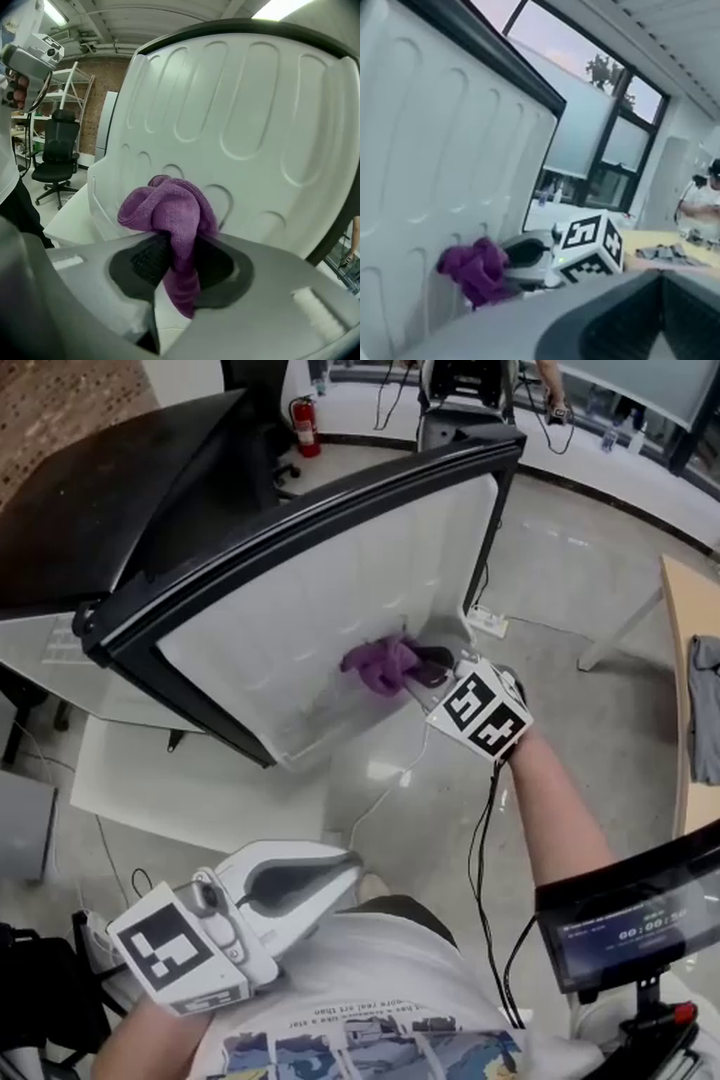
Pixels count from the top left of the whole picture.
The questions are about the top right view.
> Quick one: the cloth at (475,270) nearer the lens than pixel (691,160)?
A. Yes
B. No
A. Yes
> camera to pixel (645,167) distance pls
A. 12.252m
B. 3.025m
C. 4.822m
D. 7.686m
B. 3.025m
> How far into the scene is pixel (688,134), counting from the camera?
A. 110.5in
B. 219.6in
A. 110.5in
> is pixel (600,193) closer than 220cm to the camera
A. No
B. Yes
A. No
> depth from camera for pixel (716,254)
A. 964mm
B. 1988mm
A. 964mm
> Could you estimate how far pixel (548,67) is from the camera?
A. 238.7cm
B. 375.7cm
A. 238.7cm
